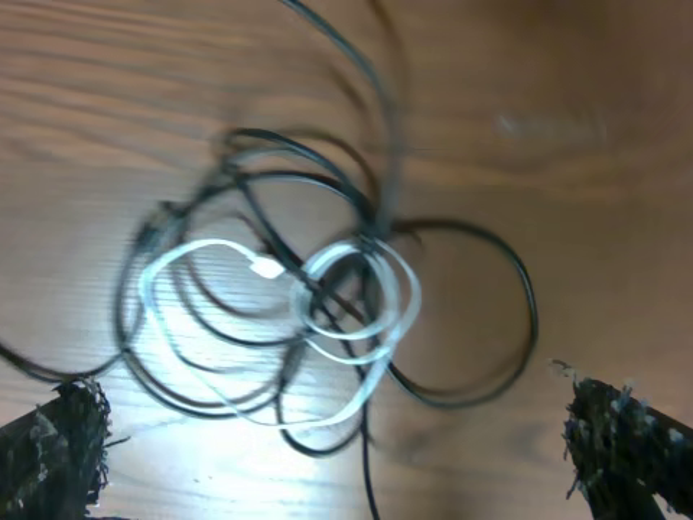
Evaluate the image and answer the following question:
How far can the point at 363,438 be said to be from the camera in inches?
14.49

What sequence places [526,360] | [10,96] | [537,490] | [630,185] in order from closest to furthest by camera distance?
[10,96]
[630,185]
[526,360]
[537,490]

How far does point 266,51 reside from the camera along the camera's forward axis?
285 mm

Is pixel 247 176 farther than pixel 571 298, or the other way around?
pixel 571 298

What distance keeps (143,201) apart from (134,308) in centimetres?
7.6

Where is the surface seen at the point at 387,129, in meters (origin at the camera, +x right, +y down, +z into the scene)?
(0.026, -0.085, 0.306)

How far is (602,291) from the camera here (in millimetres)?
357

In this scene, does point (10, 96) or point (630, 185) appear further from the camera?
point (630, 185)

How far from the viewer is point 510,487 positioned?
0.40m

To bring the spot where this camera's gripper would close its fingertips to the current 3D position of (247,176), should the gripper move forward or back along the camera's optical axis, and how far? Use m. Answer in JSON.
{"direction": "forward", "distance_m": 0.209}

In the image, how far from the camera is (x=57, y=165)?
11.32 inches

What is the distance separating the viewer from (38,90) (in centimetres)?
27.5

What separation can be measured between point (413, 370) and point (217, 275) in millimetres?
162

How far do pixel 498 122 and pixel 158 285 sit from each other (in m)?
0.25

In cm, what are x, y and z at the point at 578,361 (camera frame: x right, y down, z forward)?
(17.9, 7.9, 37.1)

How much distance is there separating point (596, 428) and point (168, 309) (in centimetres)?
29.0

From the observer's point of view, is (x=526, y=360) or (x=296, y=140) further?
(x=526, y=360)

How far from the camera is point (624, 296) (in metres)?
0.36

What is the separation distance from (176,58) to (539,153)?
243 millimetres

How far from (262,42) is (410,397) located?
271 millimetres

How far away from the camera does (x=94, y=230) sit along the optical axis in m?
0.30

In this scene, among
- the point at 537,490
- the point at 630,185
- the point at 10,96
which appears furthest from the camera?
the point at 537,490

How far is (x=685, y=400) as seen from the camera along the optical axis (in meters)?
0.39

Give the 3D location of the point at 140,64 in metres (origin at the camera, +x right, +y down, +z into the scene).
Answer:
(-0.126, -0.119, 0.278)

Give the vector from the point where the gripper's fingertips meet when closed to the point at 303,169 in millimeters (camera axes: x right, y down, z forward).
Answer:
(-24, -94, 212)

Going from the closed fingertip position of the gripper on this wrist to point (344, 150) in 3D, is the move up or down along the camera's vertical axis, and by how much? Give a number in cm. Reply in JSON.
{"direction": "up", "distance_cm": 10.6}

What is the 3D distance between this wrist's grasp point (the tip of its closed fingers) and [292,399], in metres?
0.27
